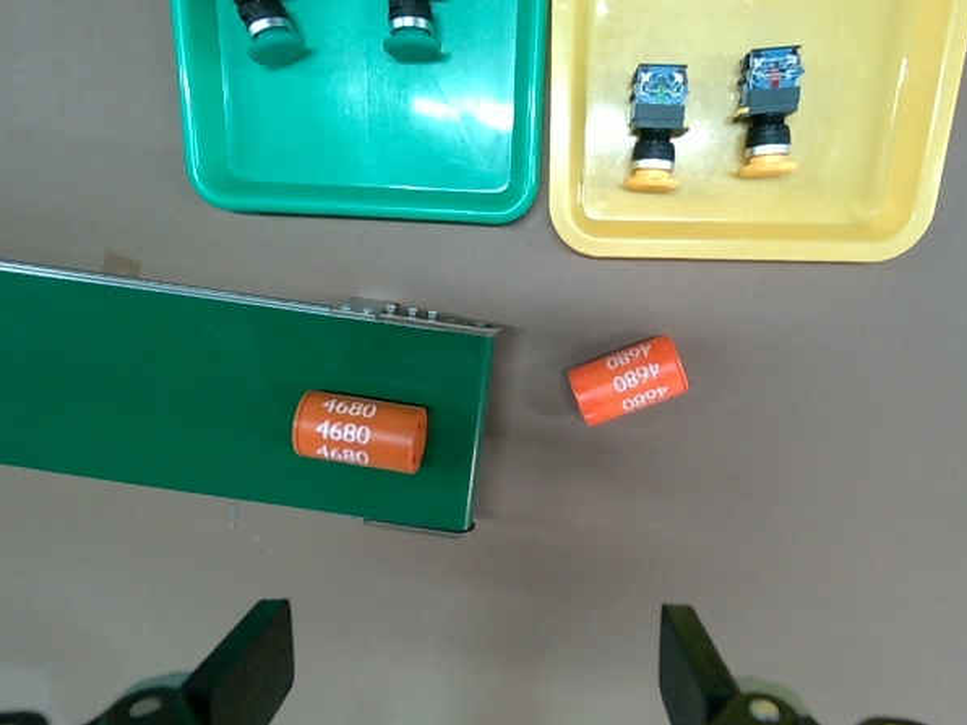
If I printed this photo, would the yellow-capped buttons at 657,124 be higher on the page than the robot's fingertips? yes
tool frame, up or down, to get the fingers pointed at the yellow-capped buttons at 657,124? up
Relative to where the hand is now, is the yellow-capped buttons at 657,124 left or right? right
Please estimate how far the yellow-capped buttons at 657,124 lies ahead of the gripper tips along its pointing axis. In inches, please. 10.9 inches
